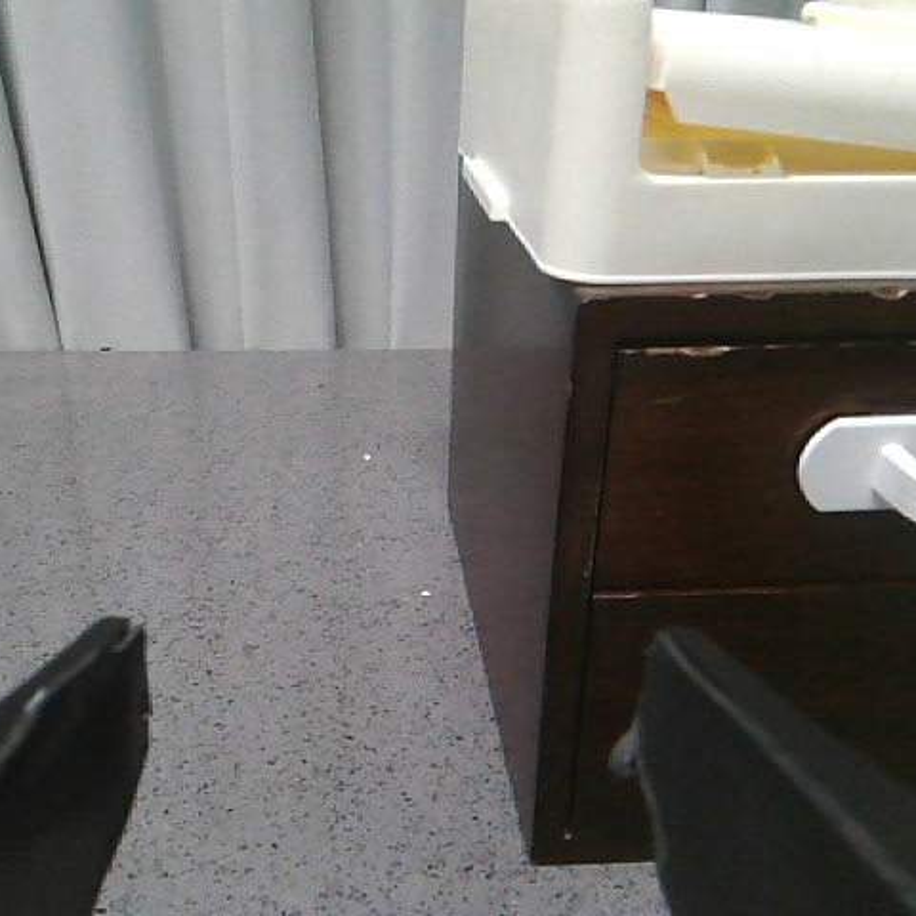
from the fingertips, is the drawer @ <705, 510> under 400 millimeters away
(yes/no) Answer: yes
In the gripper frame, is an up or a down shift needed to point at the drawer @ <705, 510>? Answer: down
